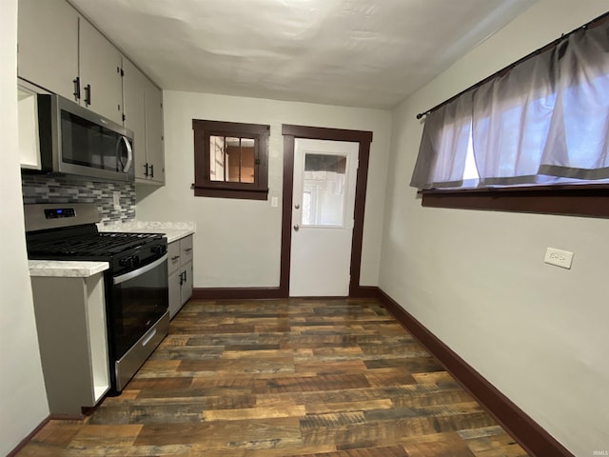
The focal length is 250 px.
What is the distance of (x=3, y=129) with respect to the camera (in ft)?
3.60

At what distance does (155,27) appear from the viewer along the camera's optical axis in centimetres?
168

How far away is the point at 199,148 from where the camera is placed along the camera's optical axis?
2.82 m

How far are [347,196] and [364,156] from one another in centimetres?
53

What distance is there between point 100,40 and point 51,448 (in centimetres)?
249

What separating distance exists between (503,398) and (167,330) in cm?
256

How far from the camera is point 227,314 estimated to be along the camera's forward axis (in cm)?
268

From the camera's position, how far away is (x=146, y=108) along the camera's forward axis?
2.39m

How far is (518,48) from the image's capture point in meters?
1.49

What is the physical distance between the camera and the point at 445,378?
185 centimetres

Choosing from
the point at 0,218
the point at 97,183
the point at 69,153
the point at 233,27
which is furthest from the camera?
the point at 97,183

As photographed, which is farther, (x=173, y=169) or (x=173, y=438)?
(x=173, y=169)

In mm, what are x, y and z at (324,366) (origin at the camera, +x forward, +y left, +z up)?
(1931, -153, -1079)

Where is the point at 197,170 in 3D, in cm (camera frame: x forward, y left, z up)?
(286, 124, 67)

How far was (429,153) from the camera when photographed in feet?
7.27

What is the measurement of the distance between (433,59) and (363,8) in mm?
840

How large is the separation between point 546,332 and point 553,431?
484 millimetres

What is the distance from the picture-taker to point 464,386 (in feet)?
5.78

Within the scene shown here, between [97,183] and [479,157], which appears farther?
[97,183]

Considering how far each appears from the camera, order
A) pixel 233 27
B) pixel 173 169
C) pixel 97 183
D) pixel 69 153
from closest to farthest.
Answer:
pixel 69 153 → pixel 233 27 → pixel 97 183 → pixel 173 169

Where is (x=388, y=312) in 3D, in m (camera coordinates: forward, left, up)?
(2.90, -0.99, -0.99)

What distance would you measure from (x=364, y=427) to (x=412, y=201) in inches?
77.8

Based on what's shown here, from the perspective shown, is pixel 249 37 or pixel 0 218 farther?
pixel 249 37
